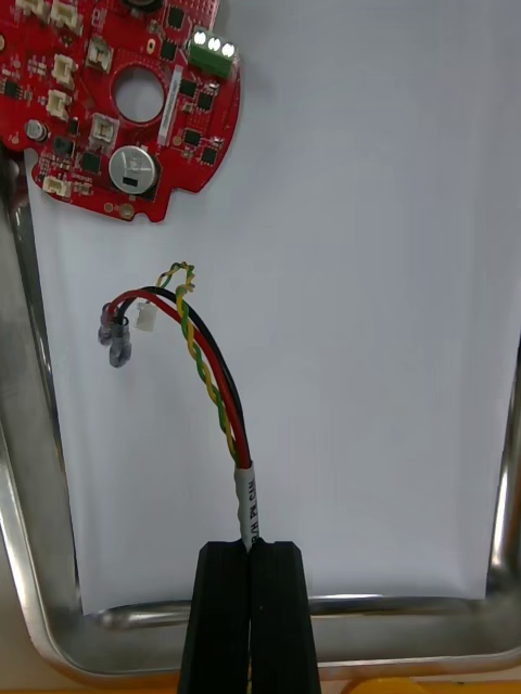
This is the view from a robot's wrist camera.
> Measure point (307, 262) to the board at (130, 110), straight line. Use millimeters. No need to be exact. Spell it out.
Ninety millimetres
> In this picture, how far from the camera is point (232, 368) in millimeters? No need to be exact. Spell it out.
One hundred ninety-two millimetres
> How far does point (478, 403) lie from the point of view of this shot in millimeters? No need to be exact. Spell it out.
One hundred ninety-eight millimetres
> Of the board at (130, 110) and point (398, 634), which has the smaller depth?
The board at (130, 110)
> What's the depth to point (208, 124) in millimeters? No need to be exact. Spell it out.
One hundred sixty-three millimetres
